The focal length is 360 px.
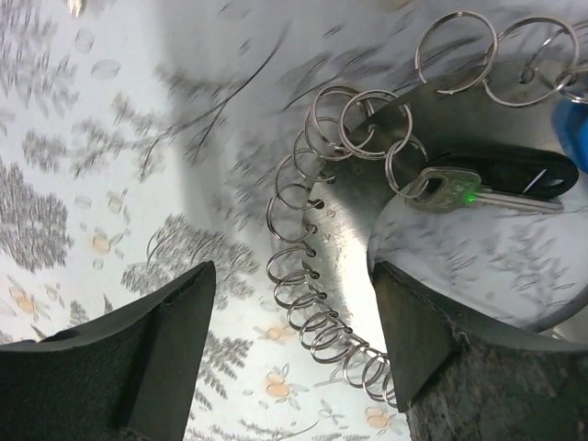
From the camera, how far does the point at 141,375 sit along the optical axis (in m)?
0.080

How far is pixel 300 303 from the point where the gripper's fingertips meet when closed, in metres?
0.028

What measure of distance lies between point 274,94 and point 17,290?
0.190 meters

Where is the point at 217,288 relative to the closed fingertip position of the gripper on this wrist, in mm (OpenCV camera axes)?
(-38, 13, 25)

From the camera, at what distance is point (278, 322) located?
0.178 metres

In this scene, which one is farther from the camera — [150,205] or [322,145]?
[150,205]

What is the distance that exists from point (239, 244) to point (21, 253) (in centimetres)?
12.4

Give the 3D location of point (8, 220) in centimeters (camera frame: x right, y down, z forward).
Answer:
(-14.6, -0.2, 17.9)

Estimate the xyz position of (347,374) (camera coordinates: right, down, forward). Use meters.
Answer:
(0.026, 0.078, 0.186)

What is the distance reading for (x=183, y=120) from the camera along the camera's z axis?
5.42 inches

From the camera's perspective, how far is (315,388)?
19.6 centimetres

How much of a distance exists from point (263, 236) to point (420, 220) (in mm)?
65

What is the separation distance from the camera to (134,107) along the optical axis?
0.455 ft

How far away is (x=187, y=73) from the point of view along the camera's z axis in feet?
0.424

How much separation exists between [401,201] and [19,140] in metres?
0.165

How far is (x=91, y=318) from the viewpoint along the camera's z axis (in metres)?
0.203

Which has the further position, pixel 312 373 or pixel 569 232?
pixel 312 373

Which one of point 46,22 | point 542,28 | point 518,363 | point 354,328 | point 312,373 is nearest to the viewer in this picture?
point 518,363

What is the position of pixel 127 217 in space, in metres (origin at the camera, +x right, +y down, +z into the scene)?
(-0.078, -0.003, 0.165)

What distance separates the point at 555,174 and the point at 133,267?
0.182m

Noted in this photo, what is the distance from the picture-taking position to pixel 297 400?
20.3 cm

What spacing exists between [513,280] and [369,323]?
63 millimetres

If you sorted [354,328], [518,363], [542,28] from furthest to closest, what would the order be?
[354,328] → [542,28] → [518,363]

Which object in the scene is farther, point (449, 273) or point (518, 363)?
point (449, 273)

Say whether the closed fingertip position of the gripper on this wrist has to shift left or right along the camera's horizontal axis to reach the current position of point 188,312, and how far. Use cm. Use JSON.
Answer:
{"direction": "left", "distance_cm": 3.3}

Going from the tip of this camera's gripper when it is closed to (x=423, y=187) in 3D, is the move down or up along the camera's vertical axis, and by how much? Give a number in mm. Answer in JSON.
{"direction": "up", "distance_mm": 32}

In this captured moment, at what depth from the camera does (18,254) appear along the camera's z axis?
190 millimetres
